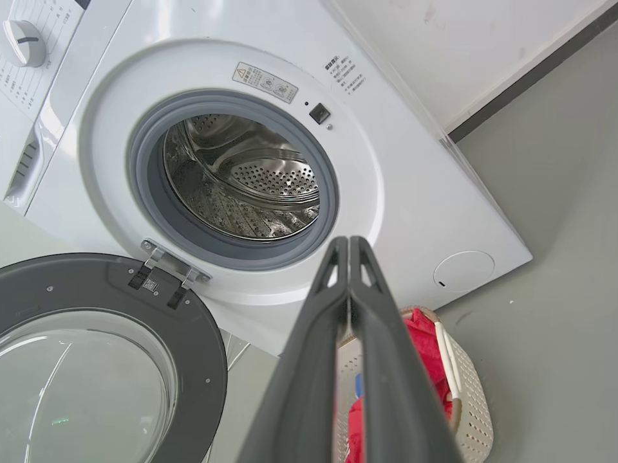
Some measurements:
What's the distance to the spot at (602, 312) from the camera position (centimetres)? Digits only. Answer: 43.6
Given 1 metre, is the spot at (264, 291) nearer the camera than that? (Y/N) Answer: Y
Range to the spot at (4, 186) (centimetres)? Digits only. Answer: 56.5
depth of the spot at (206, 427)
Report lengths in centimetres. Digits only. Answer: 61.3
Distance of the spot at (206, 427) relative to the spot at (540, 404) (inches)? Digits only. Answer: 22.7
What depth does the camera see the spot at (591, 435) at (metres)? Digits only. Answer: 0.369
